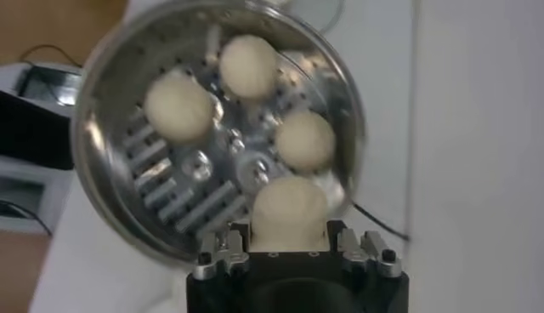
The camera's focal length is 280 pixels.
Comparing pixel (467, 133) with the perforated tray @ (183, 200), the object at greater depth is pixel (467, 133).
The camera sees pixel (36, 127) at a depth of 0.794 metres.
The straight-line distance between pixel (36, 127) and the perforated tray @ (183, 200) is 0.752 metres.
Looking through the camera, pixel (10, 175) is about 0.874 metres away.
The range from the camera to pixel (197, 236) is 0.326 metres.
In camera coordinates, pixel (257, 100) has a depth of 0.358 metres.
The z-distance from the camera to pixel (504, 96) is 0.405 metres.
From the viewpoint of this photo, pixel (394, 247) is 0.516 metres away.
